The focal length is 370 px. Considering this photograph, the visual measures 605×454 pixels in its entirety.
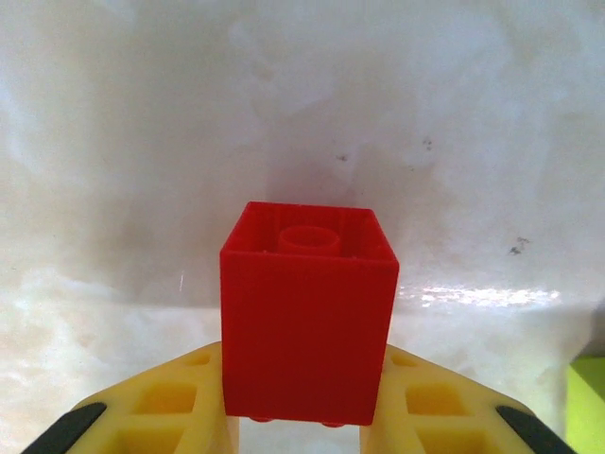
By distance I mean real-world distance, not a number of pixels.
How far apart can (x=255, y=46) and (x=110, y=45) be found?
35 mm

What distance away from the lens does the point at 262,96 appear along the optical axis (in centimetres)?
9.0

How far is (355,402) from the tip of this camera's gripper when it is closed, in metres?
0.025

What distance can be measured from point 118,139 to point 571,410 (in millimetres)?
152

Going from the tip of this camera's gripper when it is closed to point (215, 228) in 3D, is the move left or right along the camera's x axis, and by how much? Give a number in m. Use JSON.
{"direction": "left", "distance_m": 0.023}

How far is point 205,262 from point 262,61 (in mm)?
55

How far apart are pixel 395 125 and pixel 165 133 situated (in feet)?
0.188

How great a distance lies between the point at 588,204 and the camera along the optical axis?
9.6 cm

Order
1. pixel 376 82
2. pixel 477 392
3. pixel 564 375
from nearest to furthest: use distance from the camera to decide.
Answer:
1. pixel 477 392
2. pixel 376 82
3. pixel 564 375

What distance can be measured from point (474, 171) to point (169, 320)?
0.313ft

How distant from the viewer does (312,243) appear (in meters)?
0.080

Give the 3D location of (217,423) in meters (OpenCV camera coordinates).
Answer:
(-0.012, 0.031, 0.059)

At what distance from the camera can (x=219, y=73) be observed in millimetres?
88

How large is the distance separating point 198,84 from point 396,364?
7.9 cm

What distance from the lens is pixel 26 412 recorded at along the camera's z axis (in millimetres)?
127

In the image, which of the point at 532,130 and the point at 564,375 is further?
the point at 564,375

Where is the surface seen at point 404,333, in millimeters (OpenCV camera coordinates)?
(32, 31, 111)

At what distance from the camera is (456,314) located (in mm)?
108

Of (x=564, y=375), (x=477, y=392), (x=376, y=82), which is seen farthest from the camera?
(x=564, y=375)

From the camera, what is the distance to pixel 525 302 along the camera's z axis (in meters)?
0.106

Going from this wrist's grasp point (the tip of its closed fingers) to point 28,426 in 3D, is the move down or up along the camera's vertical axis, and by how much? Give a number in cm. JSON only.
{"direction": "down", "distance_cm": 3.5}

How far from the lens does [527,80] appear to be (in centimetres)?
8.6

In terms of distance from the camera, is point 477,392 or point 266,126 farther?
point 266,126

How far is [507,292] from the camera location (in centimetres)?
10.5

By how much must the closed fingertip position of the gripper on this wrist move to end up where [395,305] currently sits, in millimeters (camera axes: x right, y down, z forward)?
(28, -12, 14)

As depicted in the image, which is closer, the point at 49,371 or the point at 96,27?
the point at 96,27

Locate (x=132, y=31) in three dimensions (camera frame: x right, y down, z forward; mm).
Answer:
(-38, -46, 86)
